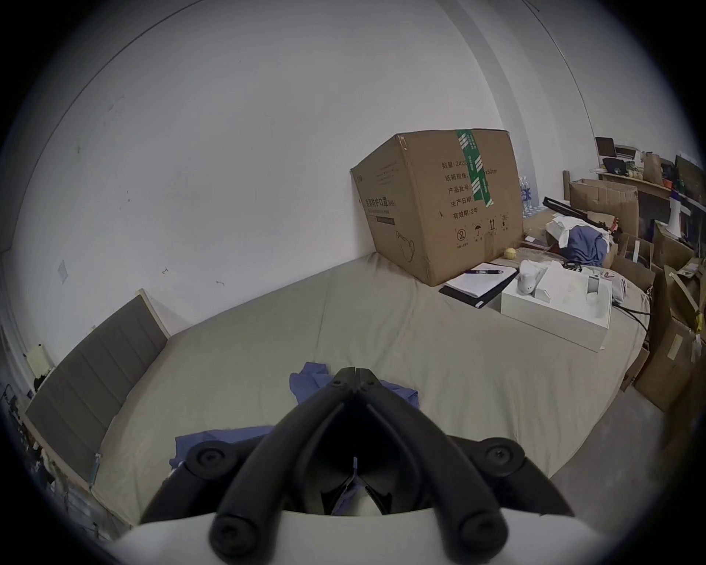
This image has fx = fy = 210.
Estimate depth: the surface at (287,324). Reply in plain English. I'd estimate 0.726 meters.
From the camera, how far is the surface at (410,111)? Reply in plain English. Approximately 0.979 meters.
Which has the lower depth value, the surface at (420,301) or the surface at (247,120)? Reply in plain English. Closer: the surface at (420,301)
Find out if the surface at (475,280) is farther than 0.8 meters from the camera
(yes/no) No
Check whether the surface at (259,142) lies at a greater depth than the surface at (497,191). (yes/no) Yes
